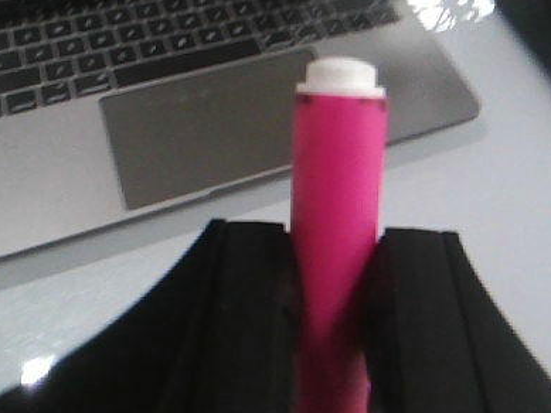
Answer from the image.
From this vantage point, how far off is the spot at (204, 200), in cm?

It's roughly 39.2 cm from the lens.

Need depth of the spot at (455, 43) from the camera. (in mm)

It's 467 mm away.

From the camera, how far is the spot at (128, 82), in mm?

Its depth is about 429 mm.

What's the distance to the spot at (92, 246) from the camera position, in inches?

Maybe 14.8 in.

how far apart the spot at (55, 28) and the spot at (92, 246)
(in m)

Just about 0.163 m.

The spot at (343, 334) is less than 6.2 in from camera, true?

yes

